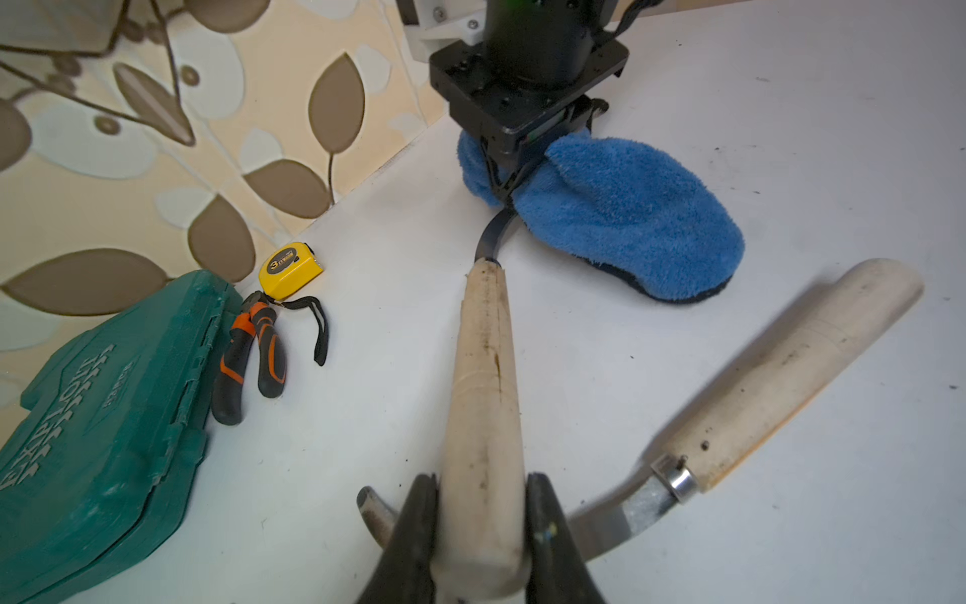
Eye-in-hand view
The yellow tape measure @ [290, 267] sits 0.341 m from the camera.
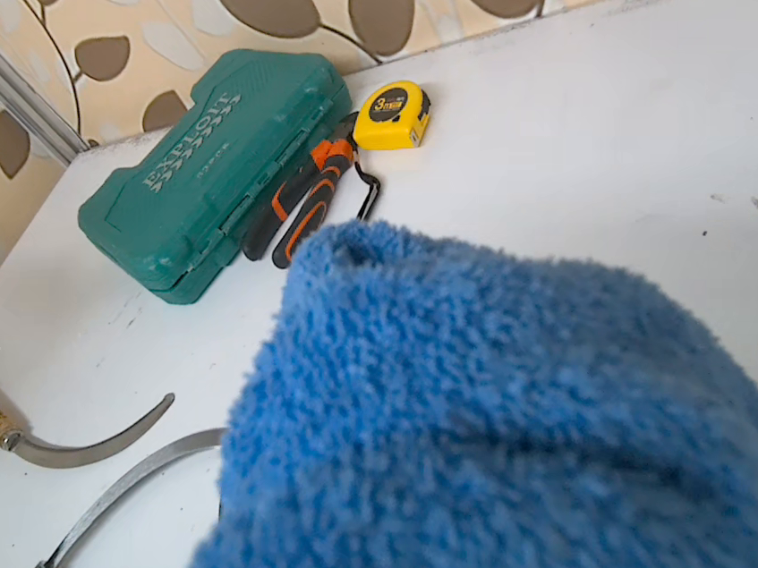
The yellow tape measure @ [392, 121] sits 0.479 m from the camera.
